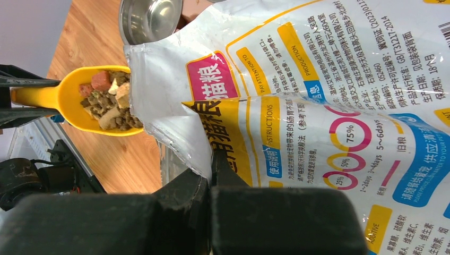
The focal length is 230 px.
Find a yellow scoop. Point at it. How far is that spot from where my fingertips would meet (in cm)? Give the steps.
Where the fingertips would meet: at (213, 153), depth: about 14.9 cm
Yellow scoop: at (60, 98), depth: about 21.3 cm
Ahead = object depth - fingertip depth = 21.3 - 14.9 = 6.4 cm
Right of the fingertips: about -14.8 cm
Down from the fingertips: about -4.5 cm
Total distance = sqrt(ahead^2 + right^2 + down^2) = sqrt(6.4^2 + (-14.8)^2 + (-4.5)^2) = 16.7 cm
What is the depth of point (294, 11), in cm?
12.9
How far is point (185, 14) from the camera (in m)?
0.31
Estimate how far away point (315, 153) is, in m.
0.12
